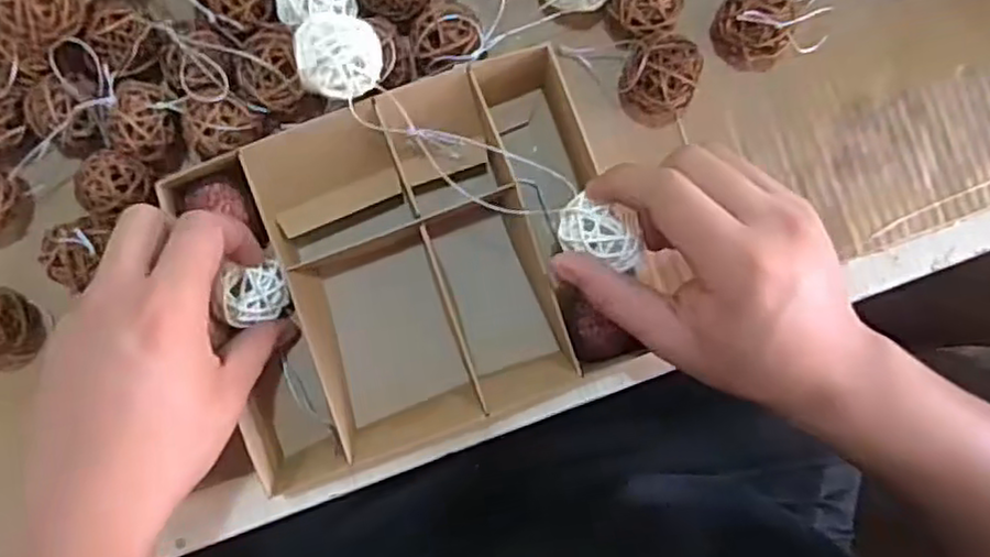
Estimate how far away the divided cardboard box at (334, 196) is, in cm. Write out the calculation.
Endpoints: (161, 206), (559, 64)
True size ≈ 21.9 cm
Size in the image = √((559 − 161)² + (206 − 64)²) = 423 px
Focal length ≈ 760 px
Distance from the camera = focal length × true size / size in the image = 760 × 21.9 / 423 = 39.3 cm
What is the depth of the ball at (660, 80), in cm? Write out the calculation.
Endpoints: (660, 34), (660, 126)
True size ≈ 4.9 cm
Size in the image = 126 − 34 = 92 px
Distance from the camera = focal length × true size / size in the image = 760 × 4.9 / 92 = 40.5 cm
